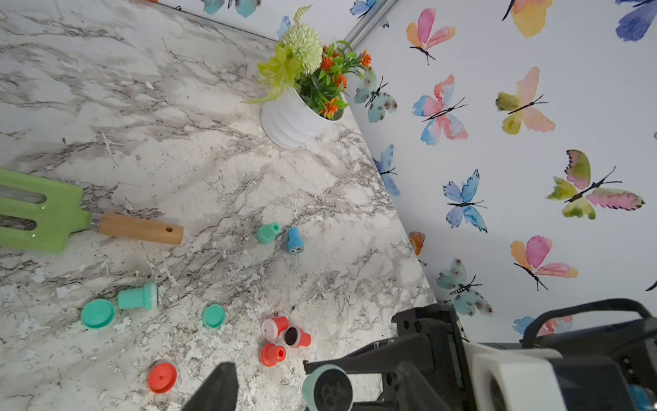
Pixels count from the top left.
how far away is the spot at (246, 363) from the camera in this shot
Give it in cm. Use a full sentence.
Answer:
The distance from the camera to the spot at (246, 363) is 33.8cm.
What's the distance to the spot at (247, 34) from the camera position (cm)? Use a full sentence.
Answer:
Relative to the camera, the spot at (247, 34) sits at a depth of 59.1cm.
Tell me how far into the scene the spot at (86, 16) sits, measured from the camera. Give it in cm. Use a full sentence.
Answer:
The range from the camera to the spot at (86, 16) is 36.2cm.
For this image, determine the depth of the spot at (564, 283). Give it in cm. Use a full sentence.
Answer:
The spot at (564, 283) sits 61.0cm from the camera.
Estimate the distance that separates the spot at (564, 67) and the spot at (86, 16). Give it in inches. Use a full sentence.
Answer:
Taking depth into account, the spot at (564, 67) and the spot at (86, 16) are 31.5in apart.
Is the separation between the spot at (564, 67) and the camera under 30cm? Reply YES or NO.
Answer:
NO.
